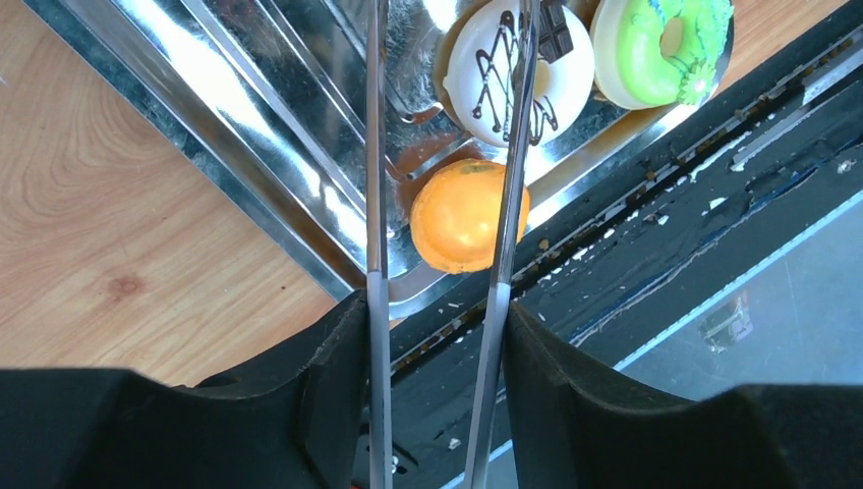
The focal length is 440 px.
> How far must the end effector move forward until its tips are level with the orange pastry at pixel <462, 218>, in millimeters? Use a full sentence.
Along where the gripper points, the separation between its tips and the orange pastry at pixel <462, 218> is 67 mm.
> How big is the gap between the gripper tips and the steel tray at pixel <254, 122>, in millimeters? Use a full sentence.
The Euclidean distance from the gripper fingertips to the steel tray at pixel <254, 122> is 119 mm.
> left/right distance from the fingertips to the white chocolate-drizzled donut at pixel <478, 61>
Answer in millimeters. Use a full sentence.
The arm's lateral step to align the jaws with the white chocolate-drizzled donut at pixel <478, 61> is 15 mm to the right.
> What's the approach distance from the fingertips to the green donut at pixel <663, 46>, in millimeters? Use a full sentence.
The fingertips would draw level with the green donut at pixel <663, 46> after a forward move of 129 mm.
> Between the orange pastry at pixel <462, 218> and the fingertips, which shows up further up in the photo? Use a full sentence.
The orange pastry at pixel <462, 218> is further up in the photo.
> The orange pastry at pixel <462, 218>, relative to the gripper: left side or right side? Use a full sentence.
With respect to the fingers, the orange pastry at pixel <462, 218> is located on the right.
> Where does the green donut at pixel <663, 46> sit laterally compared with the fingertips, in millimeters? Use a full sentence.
The side-to-side move that centers the gripper on the green donut at pixel <663, 46> is 106 mm to the right.
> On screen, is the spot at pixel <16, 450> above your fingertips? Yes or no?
No.
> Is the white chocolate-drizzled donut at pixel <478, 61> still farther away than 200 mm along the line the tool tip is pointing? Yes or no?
no
